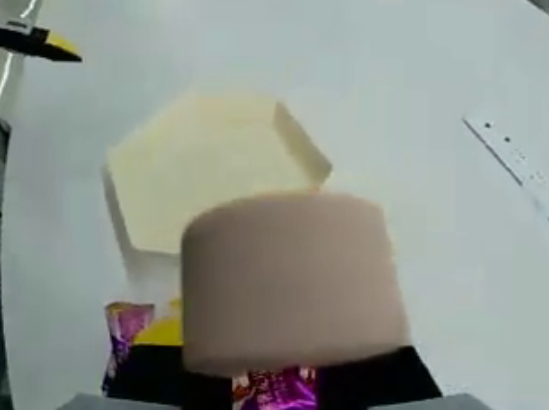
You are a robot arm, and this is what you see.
Of the table located at (427, 87) and pixel (8, 290), the one in front from the camera's view is pixel (8, 290).
Of pixel (47, 133) and pixel (468, 35), the one in front from the camera's view is pixel (47, 133).
Of pixel (132, 223) and pixel (427, 151), the one in front from the camera's view is pixel (132, 223).
Of pixel (180, 209) and pixel (495, 155), the one in front from the camera's view is pixel (180, 209).
